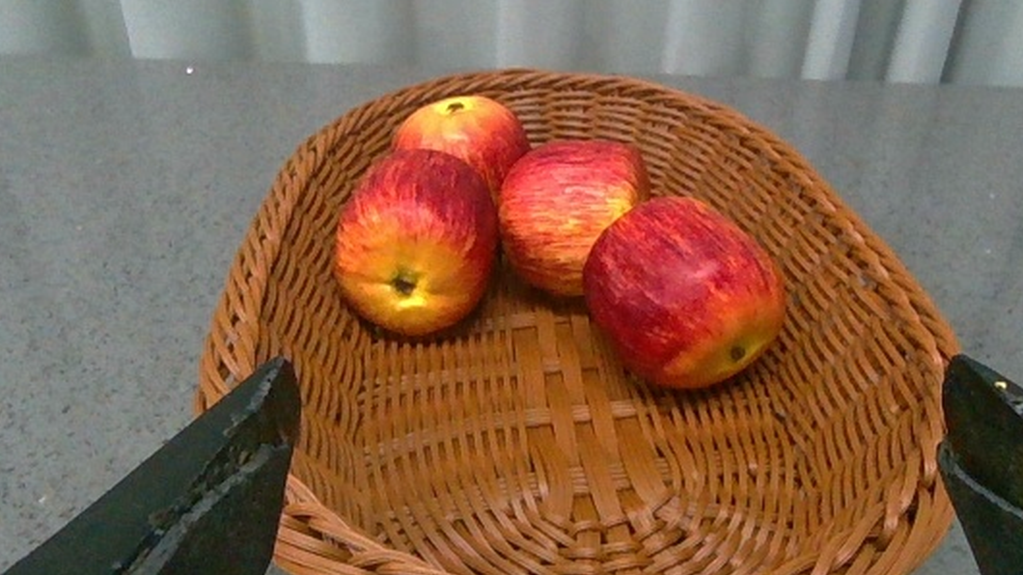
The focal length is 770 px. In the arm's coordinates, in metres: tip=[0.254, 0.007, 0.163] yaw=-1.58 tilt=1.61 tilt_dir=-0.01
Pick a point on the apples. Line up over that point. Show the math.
Apples: at (684, 290)
Where the gripper would land: below the image
Gap right in the image ≈ 0.045 m
Gap up in the image ≈ 0.141 m
Image right, in the arm's axes = (cos(yaw), sin(yaw)) = (cos(-1.58), sin(-1.58)) = (-0.009, -1.000)
Image up, in the arm's axes = (-sin(yaw), cos(yaw)) = (1.000, -0.009)
Move = gap right * image right + gap up * image up = 0.045 * (-0.009, -1.000) + 0.141 * (1.000, -0.009) = (0.141, -0.046) m
Goal = tip + move = (0.254, 0.007) + (0.141, -0.046) = (0.395, -0.039) m
Distance to move = sqrt(0.141^2 + (-0.046)^2) = 0.148 m
Lined up already (within 0.02 m)? 0.148 >= 0.02, so no
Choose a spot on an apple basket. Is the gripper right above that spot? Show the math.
Apple basket: at (502, 525)
Where the gripper would land: below the image
Gap right in the image ≈ -0.015 m
Gap up in the image ≈ 0.087 m
Image right, in the arm's axes = (cos(yaw), sin(yaw)) = (cos(-1.58), sin(-1.58)) = (-0.009, -1.000)
Image up, in the arm's axes = (-sin(yaw), cos(yaw)) = (1.000, -0.009)
Move = gap right * image right + gap up * image up = -0.015 * (-0.009, -1.000) + 0.087 * (1.000, -0.009) = (0.087, 0.014) m
Goal = tip + move = (0.254, 0.007) + (0.087, 0.014) = (0.341, 0.021) m
Distance to move = sqrt(0.087^2 + 0.014^2) = 0.088 m
Lined up (within 0.02 m)? 0.088 >= 0.02, so no
